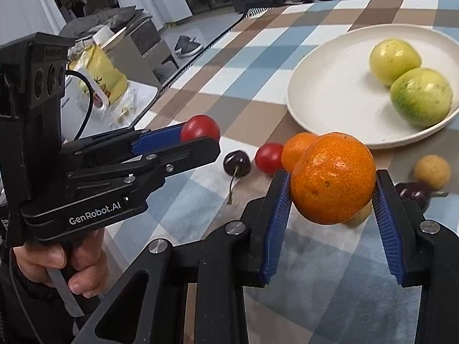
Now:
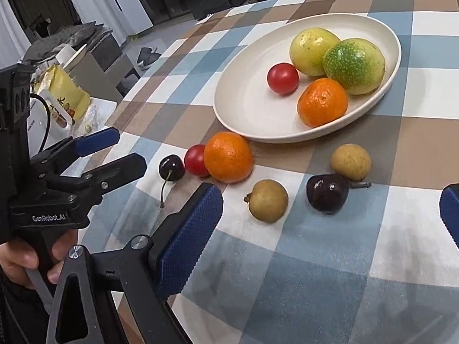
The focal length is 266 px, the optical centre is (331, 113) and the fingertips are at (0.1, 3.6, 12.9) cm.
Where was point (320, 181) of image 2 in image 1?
[405, 189]
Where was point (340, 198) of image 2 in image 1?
[424, 206]
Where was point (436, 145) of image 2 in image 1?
out of view
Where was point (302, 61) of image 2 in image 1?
[383, 70]
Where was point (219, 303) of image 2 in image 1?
[290, 302]
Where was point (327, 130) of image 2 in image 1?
[409, 141]
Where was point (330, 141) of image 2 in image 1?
[408, 150]
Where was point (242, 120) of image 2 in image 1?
[317, 121]
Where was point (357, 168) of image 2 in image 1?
[440, 178]
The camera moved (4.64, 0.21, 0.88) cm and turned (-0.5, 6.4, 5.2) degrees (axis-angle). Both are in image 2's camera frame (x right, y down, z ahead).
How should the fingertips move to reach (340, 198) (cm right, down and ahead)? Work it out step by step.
Match in image 1: (424, 206)
Lens distortion: too large to triangulate
Depth by eye ~ 16.9 cm
Right of the camera ~ 0.6 cm
Down from the camera ~ 5.6 cm
From the fingertips = (right, down, depth) - fingertips = (0.6, 5.6, 16.9) - (0.1, 3.6, 12.9) = (0.5, 2.0, 4.0) cm
Is that point where the fingertips would close? no
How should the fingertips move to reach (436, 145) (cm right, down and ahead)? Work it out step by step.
Match in image 1: out of view, so can't triangulate
Depth by eye ~ 19.7 cm
Right of the camera ~ 8.3 cm
Down from the camera ~ 2.5 cm
From the fingertips = (right, down, depth) - fingertips = (8.3, 2.5, 19.7) - (0.1, 3.6, 12.9) = (8.2, -1.1, 6.8) cm
Is that point where the fingertips would close? no
